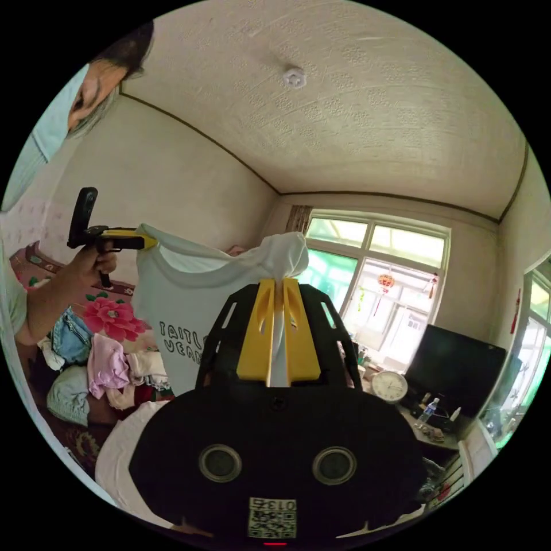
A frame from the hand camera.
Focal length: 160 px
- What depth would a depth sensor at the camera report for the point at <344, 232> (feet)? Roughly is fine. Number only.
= 6
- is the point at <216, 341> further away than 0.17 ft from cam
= yes
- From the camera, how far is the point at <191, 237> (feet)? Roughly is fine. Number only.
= 6
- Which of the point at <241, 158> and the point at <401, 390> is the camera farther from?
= point at <241, 158>
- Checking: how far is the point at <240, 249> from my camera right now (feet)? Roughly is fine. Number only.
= 7
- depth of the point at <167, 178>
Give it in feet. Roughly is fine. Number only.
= 5
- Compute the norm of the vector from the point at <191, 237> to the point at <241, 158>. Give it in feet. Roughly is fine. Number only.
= 5
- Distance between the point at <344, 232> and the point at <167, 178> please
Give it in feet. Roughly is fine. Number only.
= 7
